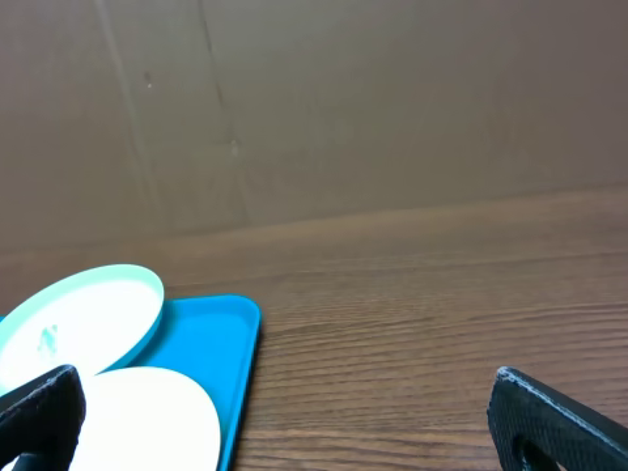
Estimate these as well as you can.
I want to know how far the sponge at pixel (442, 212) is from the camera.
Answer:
No sponge in view
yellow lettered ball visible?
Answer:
No
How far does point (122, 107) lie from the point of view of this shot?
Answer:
Around 23.5 inches
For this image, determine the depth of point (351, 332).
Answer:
Around 15.7 inches
